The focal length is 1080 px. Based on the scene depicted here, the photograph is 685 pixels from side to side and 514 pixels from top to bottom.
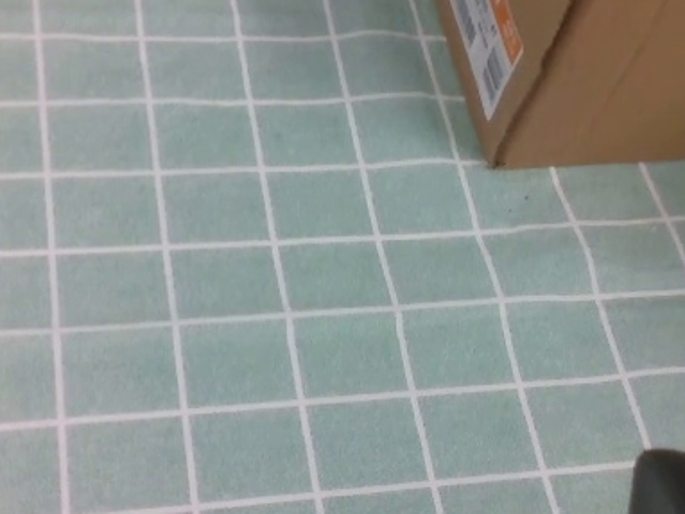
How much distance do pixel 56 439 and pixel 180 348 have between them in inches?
2.35

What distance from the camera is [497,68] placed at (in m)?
0.483

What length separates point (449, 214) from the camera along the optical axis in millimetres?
485

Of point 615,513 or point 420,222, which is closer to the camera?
point 615,513

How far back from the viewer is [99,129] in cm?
47.6

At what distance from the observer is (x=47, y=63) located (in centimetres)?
49.1

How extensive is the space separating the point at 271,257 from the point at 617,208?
16.4 centimetres

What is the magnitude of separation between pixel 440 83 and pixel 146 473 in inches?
9.46

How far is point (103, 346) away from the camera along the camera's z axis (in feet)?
1.380

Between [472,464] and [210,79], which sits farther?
[210,79]

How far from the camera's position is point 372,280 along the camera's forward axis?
459 millimetres

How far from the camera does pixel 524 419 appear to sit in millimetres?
436

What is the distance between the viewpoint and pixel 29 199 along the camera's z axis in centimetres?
45.1

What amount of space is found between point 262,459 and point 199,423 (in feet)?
0.091

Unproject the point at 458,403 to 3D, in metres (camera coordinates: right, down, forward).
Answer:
(0.046, 0.059, 0.434)

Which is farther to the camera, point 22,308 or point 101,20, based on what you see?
point 101,20

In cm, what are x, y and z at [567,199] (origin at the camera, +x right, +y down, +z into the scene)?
(10.3, -2.6, 50.1)

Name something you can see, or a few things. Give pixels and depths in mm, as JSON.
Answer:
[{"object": "shoe box", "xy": [671, 36], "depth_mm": 440}]
